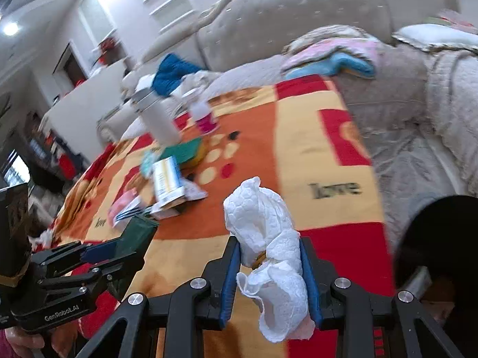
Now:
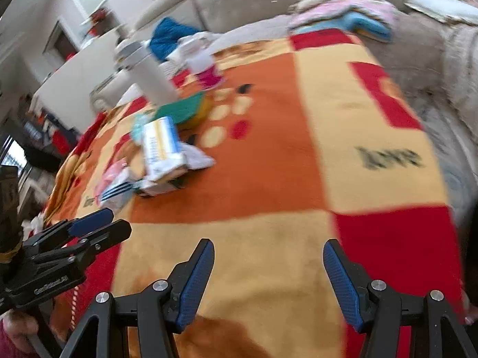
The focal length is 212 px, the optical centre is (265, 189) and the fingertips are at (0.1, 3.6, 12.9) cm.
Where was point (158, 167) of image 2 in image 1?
[165, 198]
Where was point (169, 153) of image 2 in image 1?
[174, 187]
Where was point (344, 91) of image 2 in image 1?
[309, 137]
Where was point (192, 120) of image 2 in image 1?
[191, 161]
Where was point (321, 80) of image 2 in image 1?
[293, 128]
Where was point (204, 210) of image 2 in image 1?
[199, 229]
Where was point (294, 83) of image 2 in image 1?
[271, 132]
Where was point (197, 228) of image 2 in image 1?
[193, 242]
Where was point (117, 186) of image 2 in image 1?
[129, 210]
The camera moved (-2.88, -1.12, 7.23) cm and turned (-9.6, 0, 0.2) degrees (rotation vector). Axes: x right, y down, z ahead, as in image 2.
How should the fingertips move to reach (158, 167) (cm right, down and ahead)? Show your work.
Match in image 1: (165, 198)
Lens distortion: too large to triangulate
Estimated depth: about 19.8 cm
Right of the camera: about -11.0 cm
Down from the camera: about -2.3 cm
From the fingertips = (right, down, depth) - fingertips = (-11.0, -2.3, 19.8) - (0.1, 3.6, 12.9) = (-11.1, -5.9, 6.9) cm
Between the fingers? no
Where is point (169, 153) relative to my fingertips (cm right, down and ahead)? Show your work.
Match in image 1: (174, 187)
Lens distortion: small
With the camera's turn undone = (174, 187) rotated by (9.6, 0, -0.2) degrees = (173, 151)
Shift in x = 173 - 169 = 4 px, too small to triangulate
Estimated depth: about 20.8 cm
Right of the camera: about -10.2 cm
Down from the camera: about -3.9 cm
From the fingertips = (right, down, depth) - fingertips = (-10.2, -3.9, 20.8) - (0.1, 3.6, 12.9) = (-10.3, -7.5, 7.9) cm
Between the fingers? no
